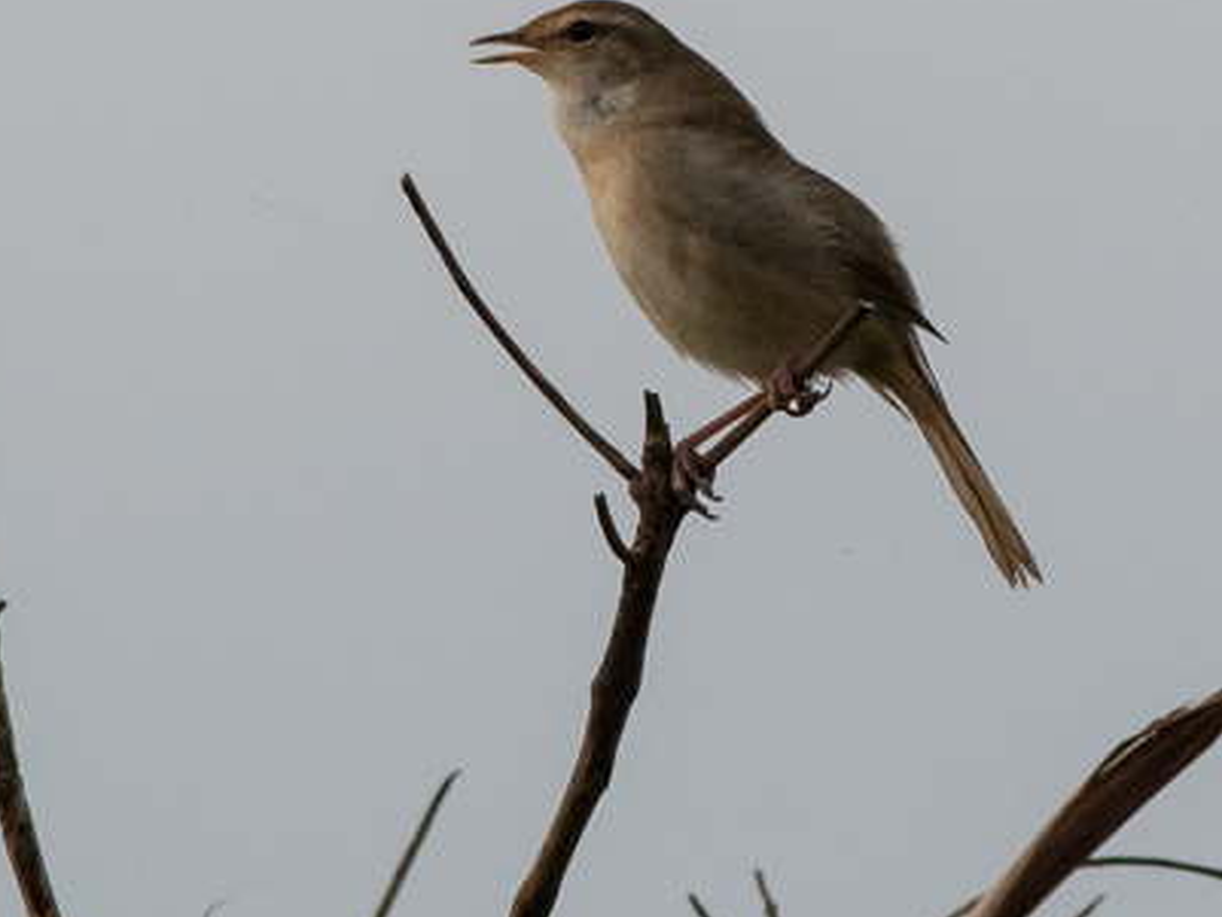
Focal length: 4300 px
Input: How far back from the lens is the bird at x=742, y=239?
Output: 81.9 cm.
